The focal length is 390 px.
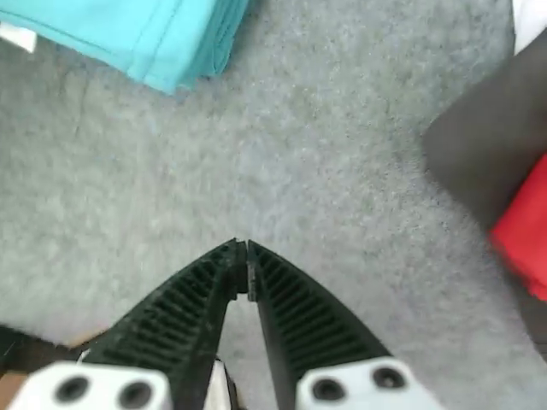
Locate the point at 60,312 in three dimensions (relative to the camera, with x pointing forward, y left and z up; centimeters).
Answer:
(23.9, 12.8, -6.9)

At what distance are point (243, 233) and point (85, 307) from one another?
11.1 cm

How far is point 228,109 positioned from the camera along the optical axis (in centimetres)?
17.7

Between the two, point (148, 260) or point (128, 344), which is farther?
point (148, 260)

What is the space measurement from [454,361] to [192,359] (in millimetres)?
221

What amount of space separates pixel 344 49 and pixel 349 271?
11.7 centimetres

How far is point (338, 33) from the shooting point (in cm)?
16.0

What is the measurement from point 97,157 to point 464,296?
21.3cm

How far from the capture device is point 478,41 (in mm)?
159

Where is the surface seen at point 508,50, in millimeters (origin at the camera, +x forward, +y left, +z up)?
(160, -99, 61)

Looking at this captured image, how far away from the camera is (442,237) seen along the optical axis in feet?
0.671

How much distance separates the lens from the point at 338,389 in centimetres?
7.4

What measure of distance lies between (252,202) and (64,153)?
0.315ft

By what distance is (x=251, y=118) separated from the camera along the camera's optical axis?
7.02 inches

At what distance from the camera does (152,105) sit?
0.179m

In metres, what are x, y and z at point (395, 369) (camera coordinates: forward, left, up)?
(0.077, -0.025, -0.034)

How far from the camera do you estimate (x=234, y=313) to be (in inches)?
9.22

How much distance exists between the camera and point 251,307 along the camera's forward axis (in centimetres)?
23.2

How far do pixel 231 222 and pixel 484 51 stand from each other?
0.139 m

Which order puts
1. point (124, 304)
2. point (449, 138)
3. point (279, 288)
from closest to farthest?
point (279, 288) → point (449, 138) → point (124, 304)

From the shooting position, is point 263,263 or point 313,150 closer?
point 263,263

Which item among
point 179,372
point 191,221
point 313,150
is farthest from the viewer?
point 191,221

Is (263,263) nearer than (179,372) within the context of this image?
No
